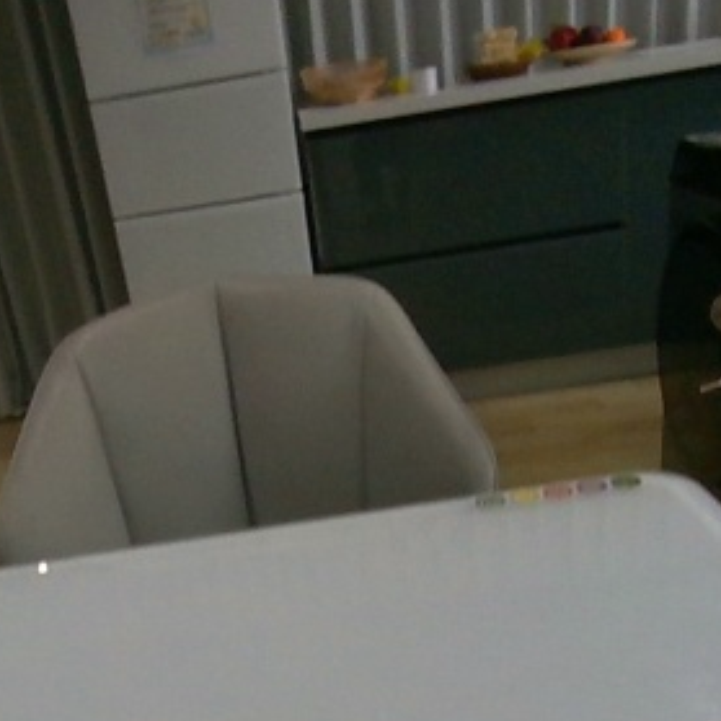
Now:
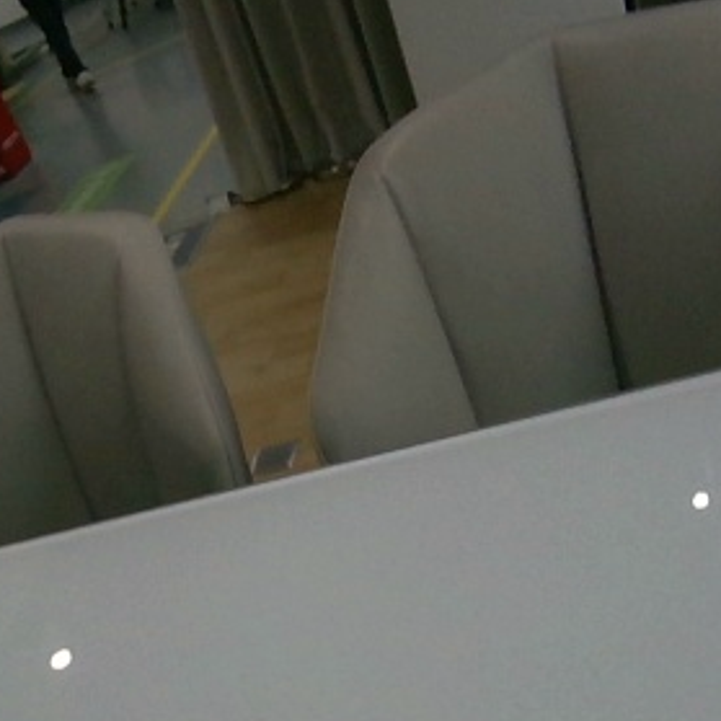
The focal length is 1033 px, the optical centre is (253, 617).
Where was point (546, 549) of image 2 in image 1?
[165, 629]
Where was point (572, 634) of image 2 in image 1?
[174, 683]
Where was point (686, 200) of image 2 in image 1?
[304, 411]
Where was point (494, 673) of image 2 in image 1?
[108, 708]
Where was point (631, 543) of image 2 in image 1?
[229, 627]
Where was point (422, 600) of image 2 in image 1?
[60, 662]
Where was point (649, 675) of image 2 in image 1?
[226, 708]
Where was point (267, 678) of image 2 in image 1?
out of view
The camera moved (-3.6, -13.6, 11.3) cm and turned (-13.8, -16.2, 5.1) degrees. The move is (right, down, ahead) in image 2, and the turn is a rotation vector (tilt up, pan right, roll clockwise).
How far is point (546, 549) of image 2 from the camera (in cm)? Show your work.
In image 1: (165, 629)
Lens distortion: small
Corrected for the turn = (165, 629) rotated by (13.8, 16.2, -5.1) degrees = (453, 367)
Parallax in y = 367 − 549 = -182 px
Pixels from centre = 367 − 617 = -250 px
Depth = (focal length × move down − pixels from centre × move ahead) ÷ parallax = (1033 × (-13.6) − (-250) × 11.3) ÷ (-182) = (-14048.8 − (-2825)) ÷ (-182) = -11223.8 ÷ (-182) = 61.7 cm
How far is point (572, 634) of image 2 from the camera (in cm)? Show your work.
In image 1: (174, 683)
Lens distortion: small
Corrected for the turn = (174, 683) rotated by (13.8, 16.2, -5.1) degrees = (466, 423)
Parallax in y = 423 − 634 = -211 px
Pixels from centre = 423 − 617 = -194 px
Depth = (focal length × move down − pixels from centre × move ahead) ÷ parallax = (1033 × (-13.6) − (-194) × 11.3) ÷ (-211) = (-14048.8 − (-2192.2)) ÷ (-211) = -11856.6 ÷ (-211) = 56.2 cm
